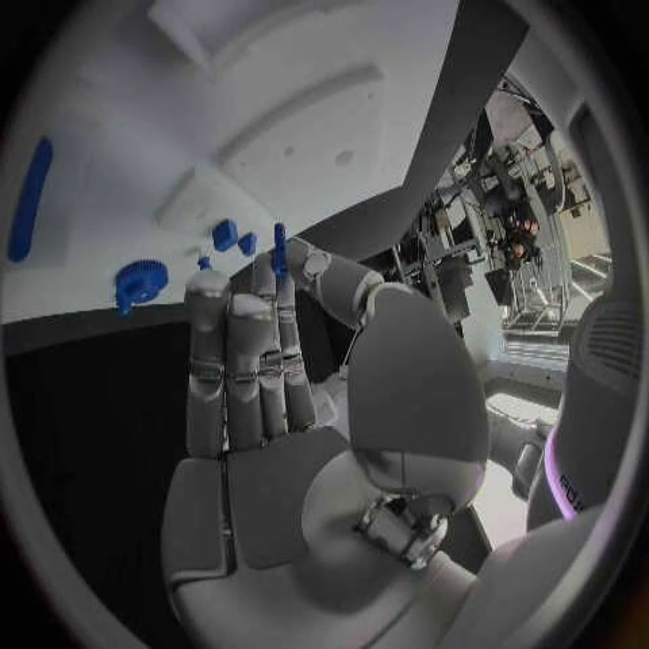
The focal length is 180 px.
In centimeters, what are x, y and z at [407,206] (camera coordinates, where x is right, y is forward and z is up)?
(16.5, 28.9, 17.6)

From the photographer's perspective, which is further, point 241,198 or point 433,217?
point 433,217

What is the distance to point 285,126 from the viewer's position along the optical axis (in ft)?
0.285

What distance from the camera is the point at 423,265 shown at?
1.039m

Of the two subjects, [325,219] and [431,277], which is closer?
[325,219]

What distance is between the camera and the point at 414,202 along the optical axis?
27.8 cm

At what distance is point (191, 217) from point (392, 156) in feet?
0.652

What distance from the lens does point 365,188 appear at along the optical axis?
0.198 metres

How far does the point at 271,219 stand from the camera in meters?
0.187

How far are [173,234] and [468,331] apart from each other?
357.2cm

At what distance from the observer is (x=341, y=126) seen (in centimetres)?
9.9

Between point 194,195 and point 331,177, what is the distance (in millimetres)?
125

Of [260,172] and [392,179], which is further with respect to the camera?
[392,179]

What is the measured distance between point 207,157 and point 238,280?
269 millimetres

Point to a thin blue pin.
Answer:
(280,249)

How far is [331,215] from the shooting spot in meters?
0.239

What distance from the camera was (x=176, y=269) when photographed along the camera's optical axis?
18.0 cm

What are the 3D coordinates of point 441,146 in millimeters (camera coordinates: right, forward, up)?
(140, 142, 163)
